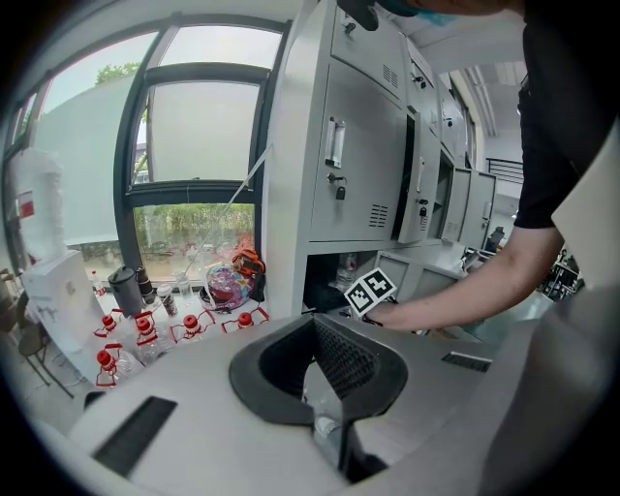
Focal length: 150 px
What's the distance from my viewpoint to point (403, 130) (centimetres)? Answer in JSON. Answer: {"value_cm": 33.9}
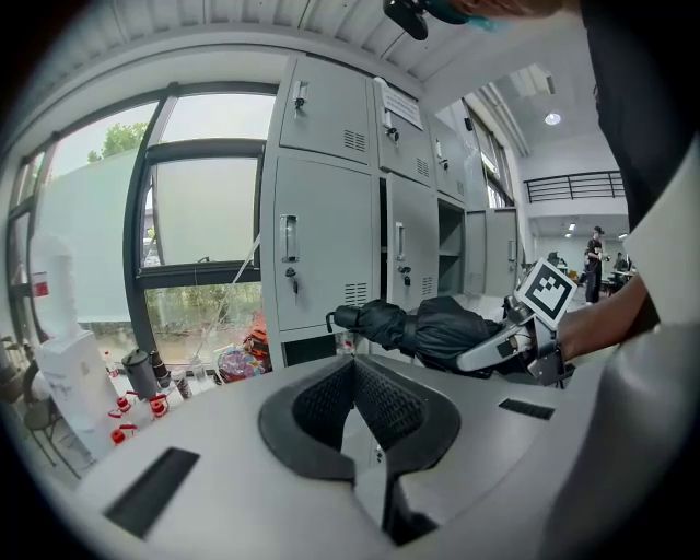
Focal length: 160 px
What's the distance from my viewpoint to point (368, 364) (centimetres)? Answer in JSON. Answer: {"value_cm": 9.2}
